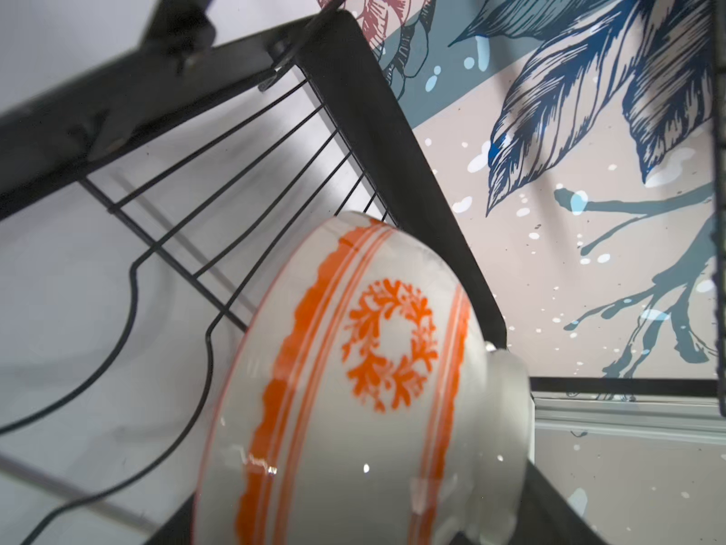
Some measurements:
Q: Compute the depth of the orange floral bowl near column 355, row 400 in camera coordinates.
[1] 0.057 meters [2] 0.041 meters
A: [1] 0.057 meters
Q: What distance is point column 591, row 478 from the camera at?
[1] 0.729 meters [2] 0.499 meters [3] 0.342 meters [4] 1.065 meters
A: [2] 0.499 meters
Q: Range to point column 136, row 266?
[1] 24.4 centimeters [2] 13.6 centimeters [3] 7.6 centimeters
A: [2] 13.6 centimeters
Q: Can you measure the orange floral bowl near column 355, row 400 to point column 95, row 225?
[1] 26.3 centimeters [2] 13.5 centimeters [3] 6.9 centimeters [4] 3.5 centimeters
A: [2] 13.5 centimeters
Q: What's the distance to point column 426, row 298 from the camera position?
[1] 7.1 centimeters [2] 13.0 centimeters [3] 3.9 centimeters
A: [1] 7.1 centimeters
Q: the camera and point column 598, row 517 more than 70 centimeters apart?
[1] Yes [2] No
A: [2] No
